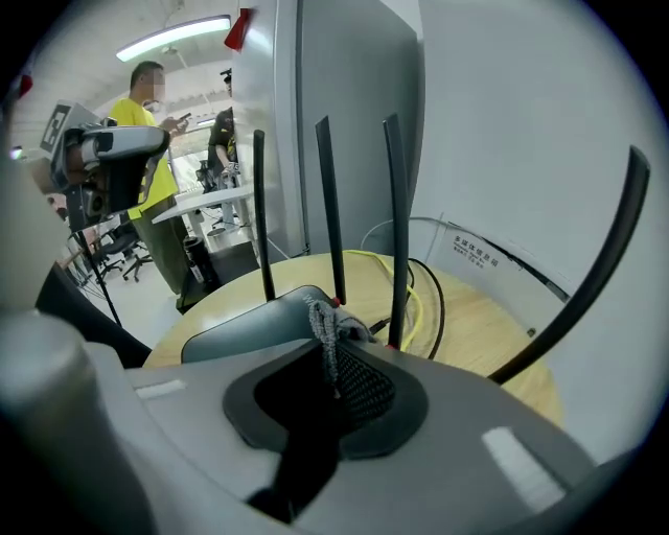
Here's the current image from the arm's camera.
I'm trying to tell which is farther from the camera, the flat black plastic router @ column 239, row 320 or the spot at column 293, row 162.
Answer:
The spot at column 293, row 162.
